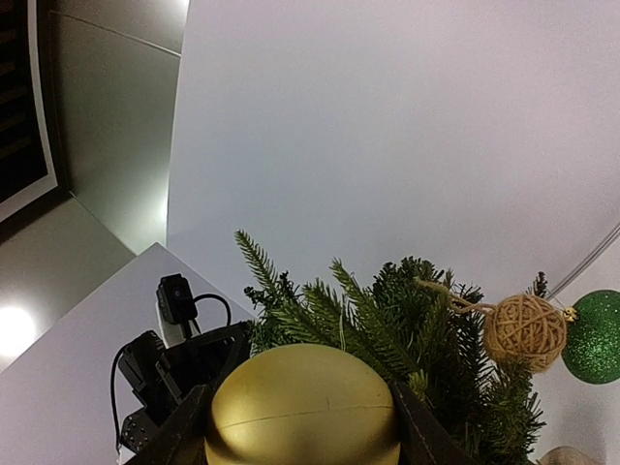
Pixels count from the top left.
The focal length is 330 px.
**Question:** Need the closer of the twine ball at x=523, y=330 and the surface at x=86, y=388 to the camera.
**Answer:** the twine ball at x=523, y=330

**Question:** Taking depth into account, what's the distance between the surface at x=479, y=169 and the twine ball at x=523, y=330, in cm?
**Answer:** 39.7 centimeters

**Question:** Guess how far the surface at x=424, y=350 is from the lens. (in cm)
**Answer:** 18.4 centimeters

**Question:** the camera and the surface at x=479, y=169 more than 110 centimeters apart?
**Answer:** no

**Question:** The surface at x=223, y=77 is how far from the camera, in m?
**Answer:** 0.649 meters

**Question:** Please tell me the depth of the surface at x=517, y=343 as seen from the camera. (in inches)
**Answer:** 6.3 inches

